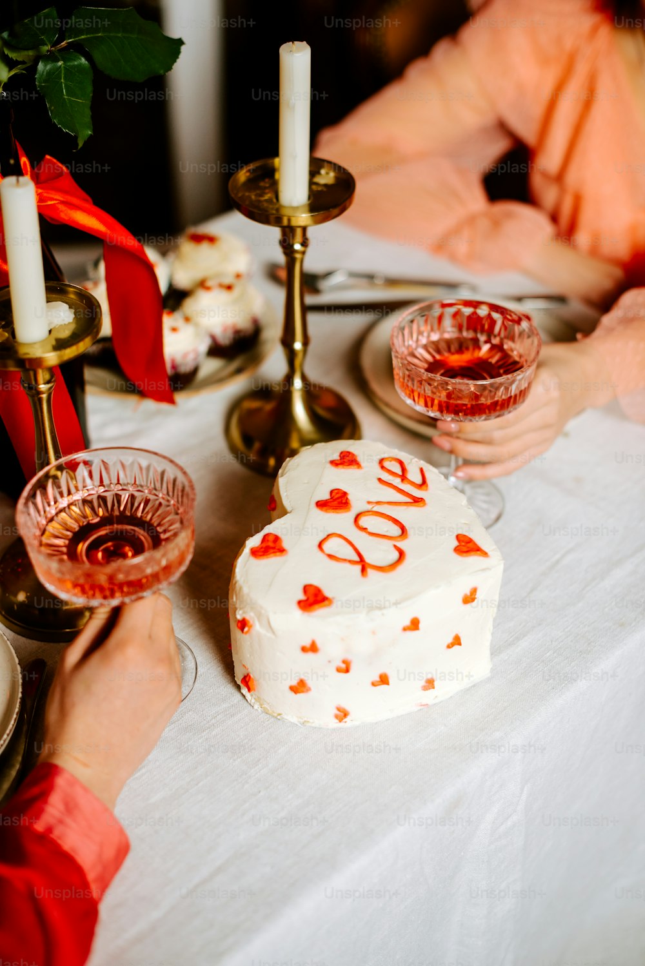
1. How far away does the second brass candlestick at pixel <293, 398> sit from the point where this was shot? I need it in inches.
about 34.4 inches
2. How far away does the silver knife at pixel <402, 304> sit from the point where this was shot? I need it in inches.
about 39.4 inches
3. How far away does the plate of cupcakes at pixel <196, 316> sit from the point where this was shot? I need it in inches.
about 36.6 inches
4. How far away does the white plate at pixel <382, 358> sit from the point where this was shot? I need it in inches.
about 36.6 inches
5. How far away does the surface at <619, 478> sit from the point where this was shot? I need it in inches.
about 34.5 inches
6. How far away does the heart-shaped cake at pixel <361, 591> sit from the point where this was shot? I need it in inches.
about 27.7 inches
